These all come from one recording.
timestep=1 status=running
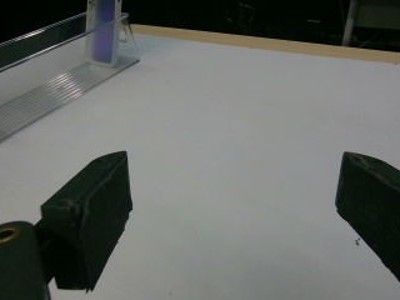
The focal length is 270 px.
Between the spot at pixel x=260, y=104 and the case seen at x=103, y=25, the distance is 27.7 cm.
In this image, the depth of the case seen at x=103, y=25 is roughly 41.6 cm.
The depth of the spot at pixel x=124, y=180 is 9.0 cm.
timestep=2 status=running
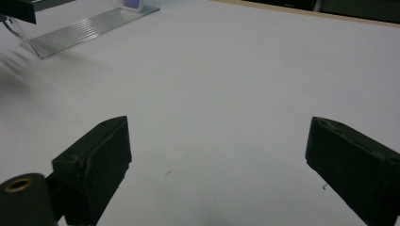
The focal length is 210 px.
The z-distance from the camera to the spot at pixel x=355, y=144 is 7.1 cm.
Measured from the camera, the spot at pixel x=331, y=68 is 25.2 cm away.
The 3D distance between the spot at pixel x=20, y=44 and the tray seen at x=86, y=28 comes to 10.7 cm.
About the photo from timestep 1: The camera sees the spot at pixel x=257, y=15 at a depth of 186.2 cm.
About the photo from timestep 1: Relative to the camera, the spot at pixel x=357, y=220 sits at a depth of 8.6 cm.
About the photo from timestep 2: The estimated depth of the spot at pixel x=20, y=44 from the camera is 34.3 cm.
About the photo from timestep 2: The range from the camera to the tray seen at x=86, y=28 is 38.1 cm.
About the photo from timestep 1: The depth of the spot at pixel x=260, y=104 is 31.2 cm.
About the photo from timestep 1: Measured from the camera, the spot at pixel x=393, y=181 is 7.2 cm away.
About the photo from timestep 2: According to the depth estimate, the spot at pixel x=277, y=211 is 13.8 cm from the camera.
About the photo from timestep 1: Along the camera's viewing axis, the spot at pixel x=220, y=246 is 19.0 cm out.
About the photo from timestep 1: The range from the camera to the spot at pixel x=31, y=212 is 23.8 cm.
